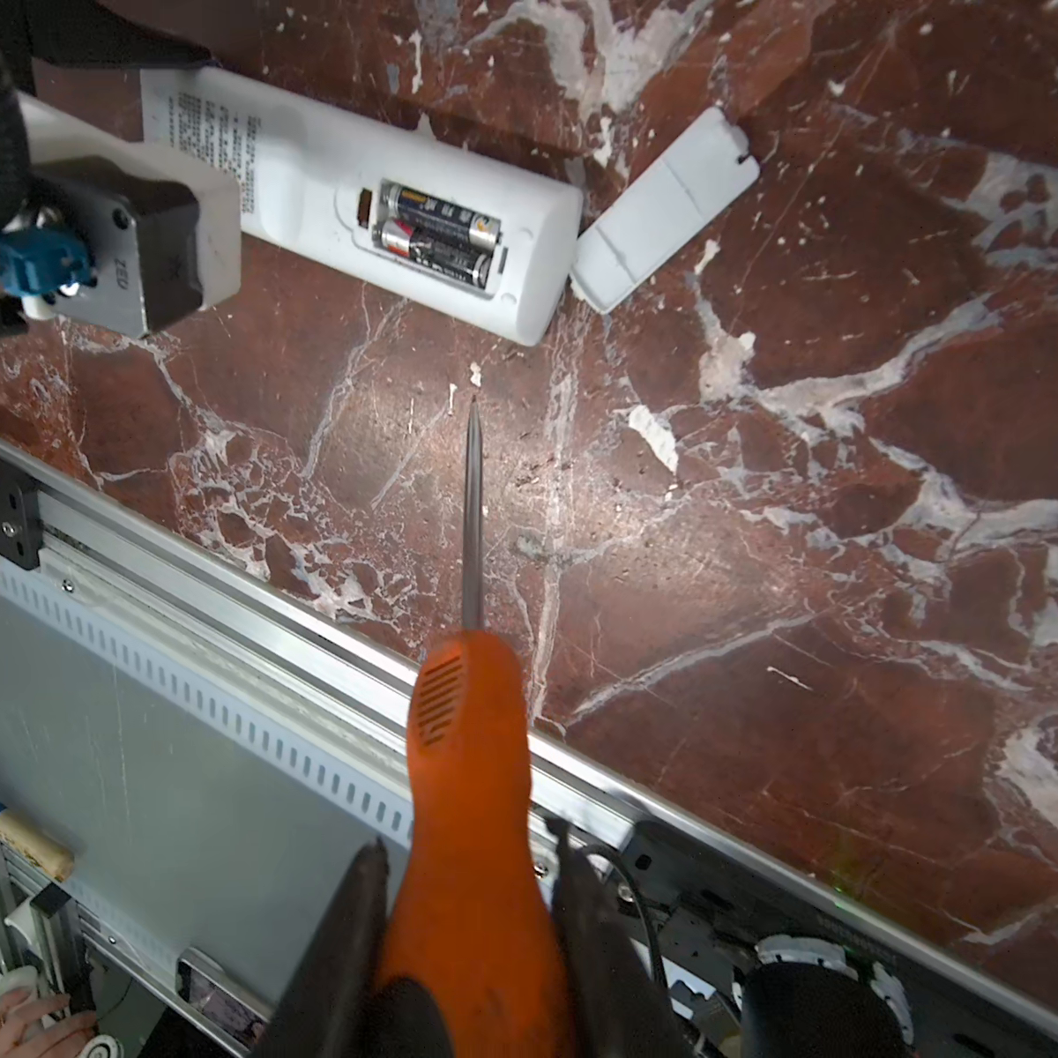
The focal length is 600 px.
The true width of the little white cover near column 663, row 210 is 2.5 cm.
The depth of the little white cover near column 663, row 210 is 19.2 cm.
